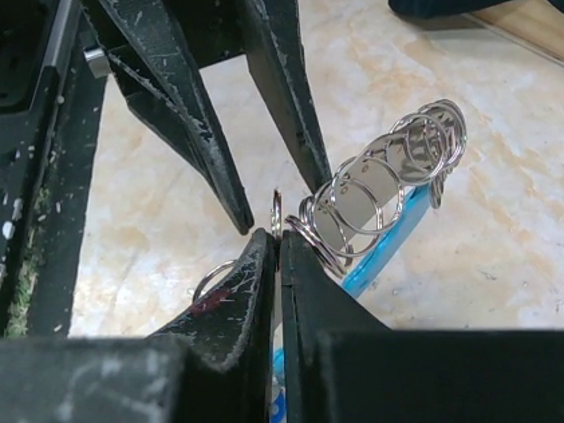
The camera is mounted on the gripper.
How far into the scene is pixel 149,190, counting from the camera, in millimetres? Roughly 333 millimetres
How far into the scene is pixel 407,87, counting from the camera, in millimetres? Roughly 375 millimetres
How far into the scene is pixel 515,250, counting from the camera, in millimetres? Roughly 300 millimetres
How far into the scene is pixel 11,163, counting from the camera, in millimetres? Roughly 347 millimetres
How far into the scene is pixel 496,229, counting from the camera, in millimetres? Roughly 308 millimetres
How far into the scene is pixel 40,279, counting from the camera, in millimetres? Roughly 316 millimetres
